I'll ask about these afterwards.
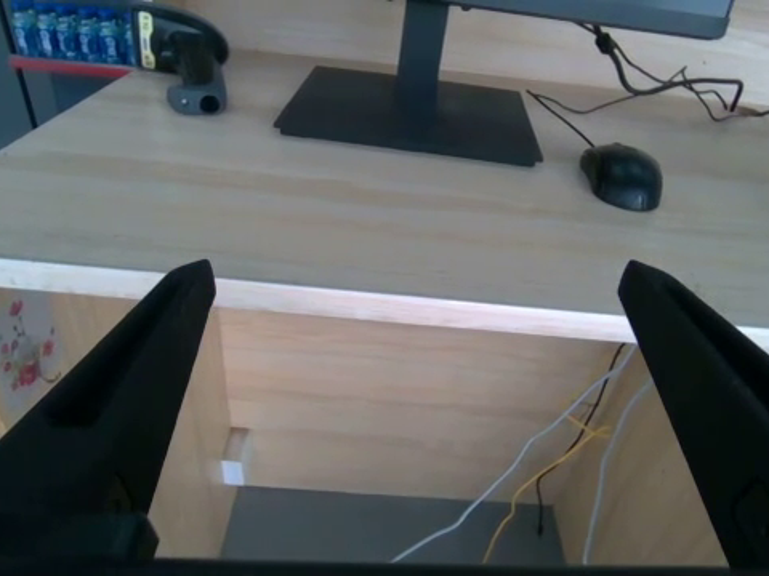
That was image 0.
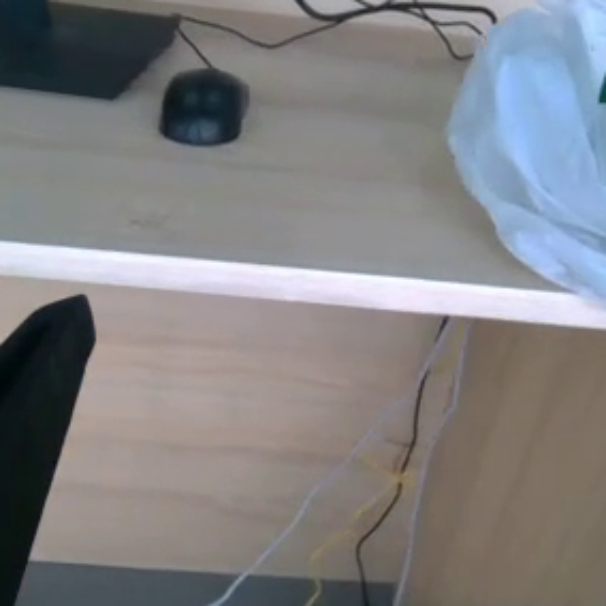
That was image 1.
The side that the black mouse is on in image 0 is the right.
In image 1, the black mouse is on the left.
